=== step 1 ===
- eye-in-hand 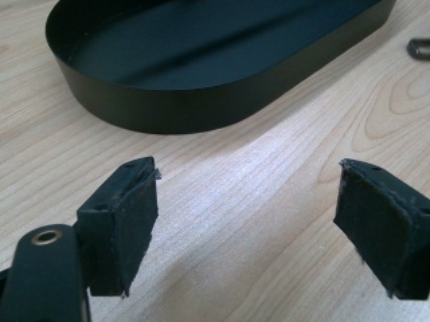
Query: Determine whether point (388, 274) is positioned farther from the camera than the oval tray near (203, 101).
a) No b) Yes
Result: a)
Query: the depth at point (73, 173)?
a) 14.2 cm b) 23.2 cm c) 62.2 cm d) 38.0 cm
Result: a)
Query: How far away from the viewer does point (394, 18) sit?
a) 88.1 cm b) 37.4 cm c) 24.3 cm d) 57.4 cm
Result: c)
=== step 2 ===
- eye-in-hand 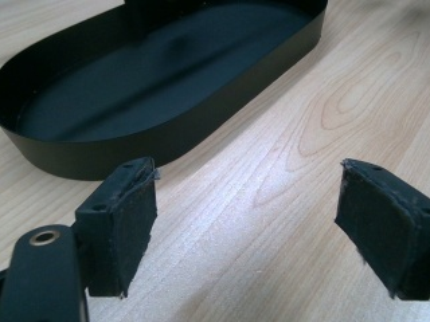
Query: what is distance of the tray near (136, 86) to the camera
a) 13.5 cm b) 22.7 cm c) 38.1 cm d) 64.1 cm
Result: b)
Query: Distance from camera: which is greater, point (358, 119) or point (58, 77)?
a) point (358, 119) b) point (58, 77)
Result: b)
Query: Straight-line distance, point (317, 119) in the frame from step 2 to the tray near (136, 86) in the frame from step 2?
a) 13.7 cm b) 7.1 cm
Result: a)
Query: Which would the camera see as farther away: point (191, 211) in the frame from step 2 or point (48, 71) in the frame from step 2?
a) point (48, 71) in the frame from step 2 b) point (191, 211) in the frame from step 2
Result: a)
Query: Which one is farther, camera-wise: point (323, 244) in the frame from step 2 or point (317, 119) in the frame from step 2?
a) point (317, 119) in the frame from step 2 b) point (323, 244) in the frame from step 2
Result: a)
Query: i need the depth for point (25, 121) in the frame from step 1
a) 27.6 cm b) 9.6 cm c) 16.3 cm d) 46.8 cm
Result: c)
